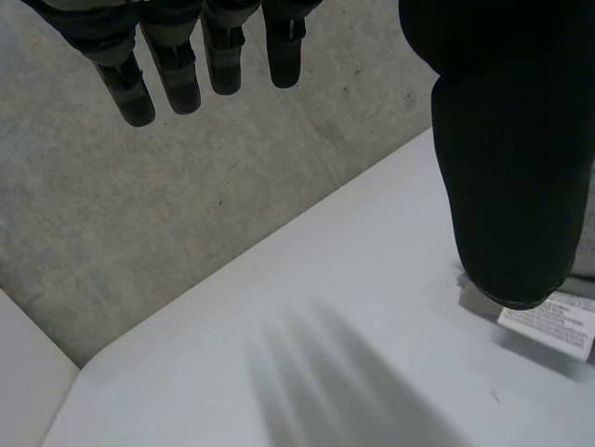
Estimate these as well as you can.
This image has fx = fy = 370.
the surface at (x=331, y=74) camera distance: 668 mm
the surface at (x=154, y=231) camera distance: 630 mm
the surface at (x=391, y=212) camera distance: 501 mm
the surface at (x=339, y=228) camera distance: 546 mm
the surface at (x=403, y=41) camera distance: 699 mm
